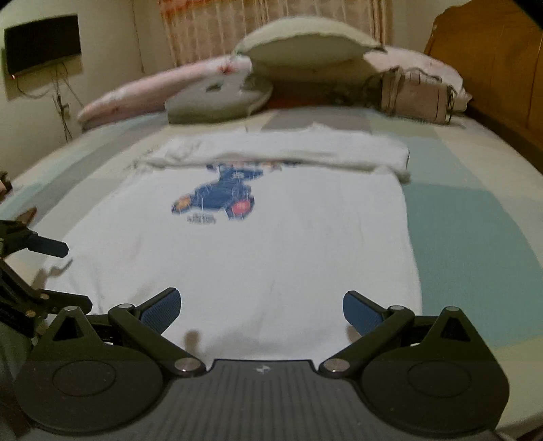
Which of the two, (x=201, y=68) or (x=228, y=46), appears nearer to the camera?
(x=201, y=68)

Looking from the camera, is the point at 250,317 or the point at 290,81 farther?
the point at 290,81

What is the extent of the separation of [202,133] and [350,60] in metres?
0.530

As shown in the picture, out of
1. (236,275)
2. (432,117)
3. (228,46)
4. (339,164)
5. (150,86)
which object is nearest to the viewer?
(236,275)

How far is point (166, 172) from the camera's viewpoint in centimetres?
38.7

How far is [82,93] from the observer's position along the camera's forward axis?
1469mm

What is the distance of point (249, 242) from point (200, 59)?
269.5 centimetres

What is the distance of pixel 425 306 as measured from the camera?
5.91 inches

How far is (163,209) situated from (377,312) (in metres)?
0.269

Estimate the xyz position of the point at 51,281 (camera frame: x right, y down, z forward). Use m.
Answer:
(-0.240, 0.056, 0.209)

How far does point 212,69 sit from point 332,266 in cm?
89.6

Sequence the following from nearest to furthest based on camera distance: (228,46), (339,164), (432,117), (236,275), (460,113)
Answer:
(236,275) → (339,164) → (432,117) → (460,113) → (228,46)

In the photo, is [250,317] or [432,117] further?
[432,117]

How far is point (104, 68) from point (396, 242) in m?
2.562

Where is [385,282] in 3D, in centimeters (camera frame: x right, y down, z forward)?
(9.2, 3.7, 17.1)

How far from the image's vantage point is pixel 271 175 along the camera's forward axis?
1.074 feet

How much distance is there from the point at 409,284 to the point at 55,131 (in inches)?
86.72

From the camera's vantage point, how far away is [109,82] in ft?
5.565

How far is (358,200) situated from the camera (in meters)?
0.257

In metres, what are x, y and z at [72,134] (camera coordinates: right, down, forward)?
(-1.516, -0.783, 1.482)

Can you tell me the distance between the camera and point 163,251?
0.231 meters

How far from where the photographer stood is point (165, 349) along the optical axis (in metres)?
0.062

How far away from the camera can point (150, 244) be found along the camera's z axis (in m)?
0.242
